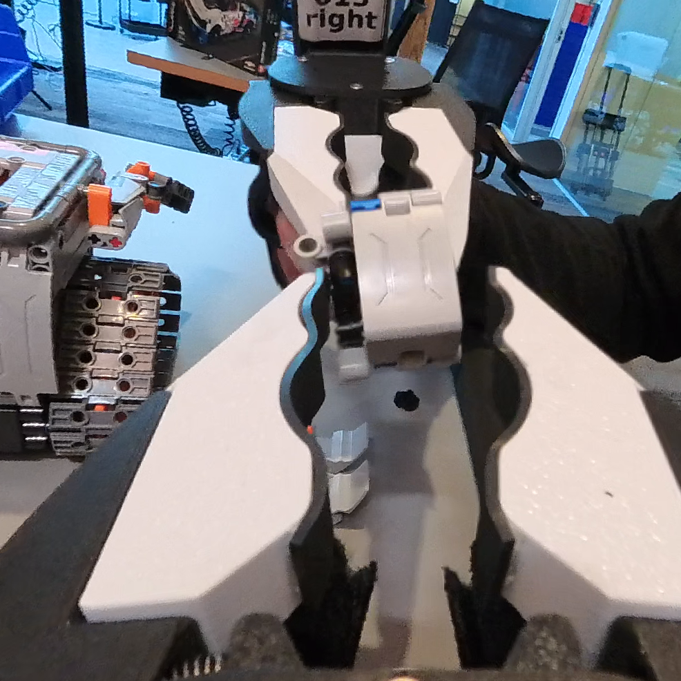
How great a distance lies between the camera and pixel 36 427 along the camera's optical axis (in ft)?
0.832

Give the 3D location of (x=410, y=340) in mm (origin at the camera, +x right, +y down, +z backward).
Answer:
(18, 0, -132)

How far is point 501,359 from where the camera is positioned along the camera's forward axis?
3.94 inches

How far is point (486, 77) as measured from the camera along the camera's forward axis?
226.2 centimetres

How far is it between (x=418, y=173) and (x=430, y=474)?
0.176m

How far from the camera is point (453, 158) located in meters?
0.194

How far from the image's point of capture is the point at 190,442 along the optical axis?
0.086 metres

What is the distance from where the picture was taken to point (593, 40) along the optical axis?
146.89 inches

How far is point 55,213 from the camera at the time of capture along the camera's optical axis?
0.730 feet

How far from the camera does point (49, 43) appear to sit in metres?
3.531

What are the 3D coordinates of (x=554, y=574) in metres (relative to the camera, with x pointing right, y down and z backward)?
(0.026, 0.028, -0.063)

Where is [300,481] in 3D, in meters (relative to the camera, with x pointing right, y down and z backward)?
(-0.005, 0.019, -0.078)

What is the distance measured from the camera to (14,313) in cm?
22.0
